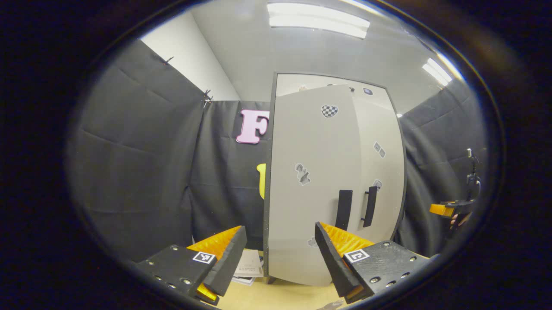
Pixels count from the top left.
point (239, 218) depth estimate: 0.904 metres
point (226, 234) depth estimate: 0.112 metres
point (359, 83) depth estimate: 0.482 metres
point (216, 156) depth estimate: 0.993 metres
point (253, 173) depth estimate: 1.012 metres
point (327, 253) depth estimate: 0.081 metres
